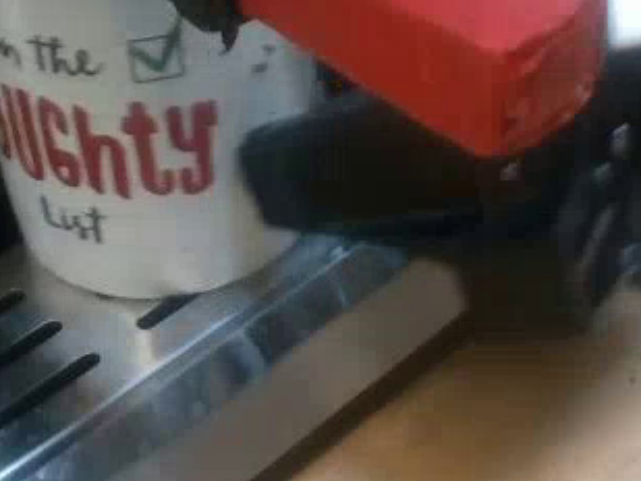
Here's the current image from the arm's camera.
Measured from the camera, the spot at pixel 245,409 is 30.0 cm away.
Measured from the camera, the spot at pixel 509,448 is 34.1 cm away.
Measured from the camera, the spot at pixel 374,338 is 32.4 cm away.
